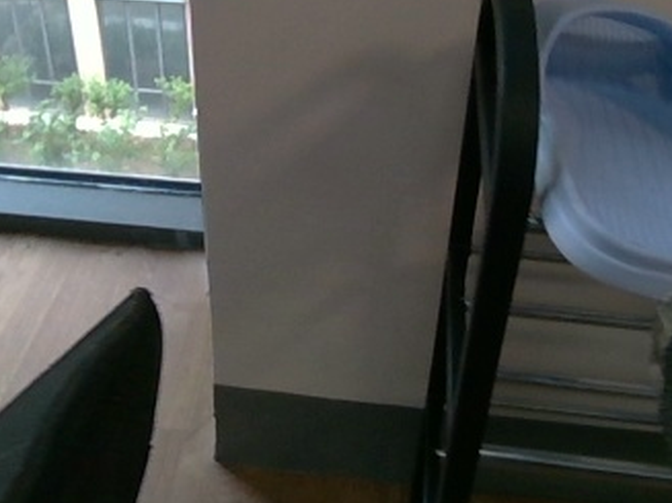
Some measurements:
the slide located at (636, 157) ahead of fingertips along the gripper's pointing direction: 23.2 centimeters
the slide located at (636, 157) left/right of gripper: right
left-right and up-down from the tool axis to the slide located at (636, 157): right 12.9 centimeters / down 11.6 centimeters
